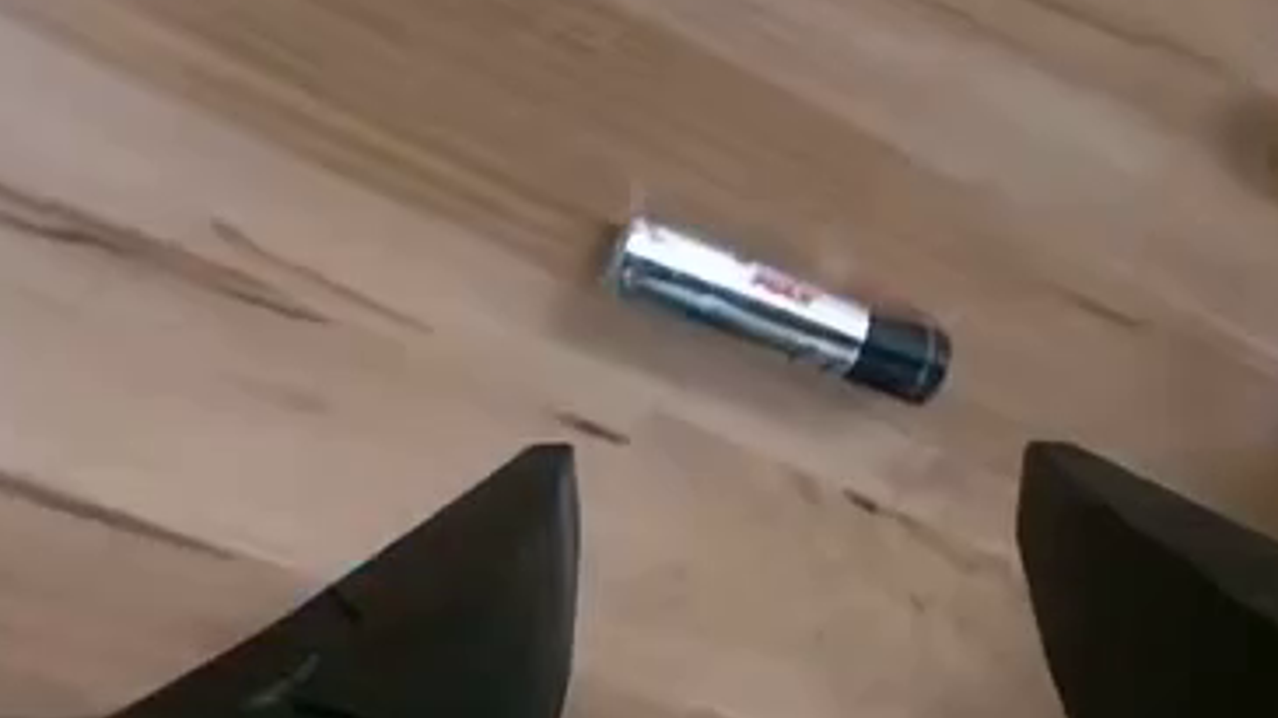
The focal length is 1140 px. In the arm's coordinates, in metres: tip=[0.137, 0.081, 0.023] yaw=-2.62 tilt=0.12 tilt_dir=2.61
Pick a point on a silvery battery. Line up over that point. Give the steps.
Silvery battery: at (772, 313)
Where the gripper would land: (782, 341)
Offset right in the picture ~ -0.002 m
Offset up in the picture ~ 0.003 m
Picture right, in the arm's axes = (cos(yaw), sin(yaw)) = (cos(-2.62), sin(-2.62)) = (-0.867, -0.498)
Picture up, in the arm's axes = (-sin(yaw), cos(yaw)) = (0.498, -0.867)
Move = offset right * picture right + offset up * picture up = -0.002 * (-0.867, -0.498) + 0.003 * (0.498, -0.867) = (0.003, -0.002) m
New position = tip + move = (0.137, 0.081) + (0.003, -0.002) = (0.140, 0.079) m
Length of the move = sqrt(0.003**2 + (-0.002)**2) = 0.004 m
Lined up already (within 0.02 m)? 0.004 < 0.02, so yes
